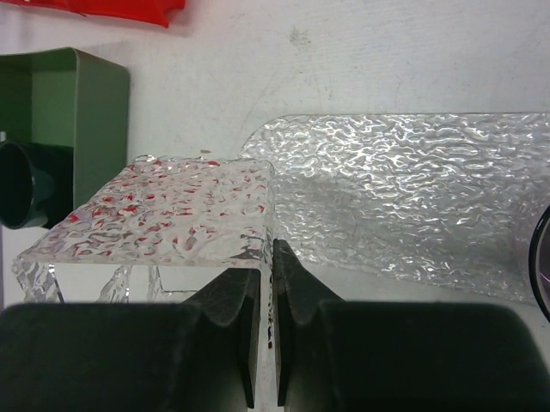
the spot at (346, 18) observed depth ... 251 millimeters
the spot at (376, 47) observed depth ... 242 millimeters
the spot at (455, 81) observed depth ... 220 millimeters
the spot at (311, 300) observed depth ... 80 millimeters
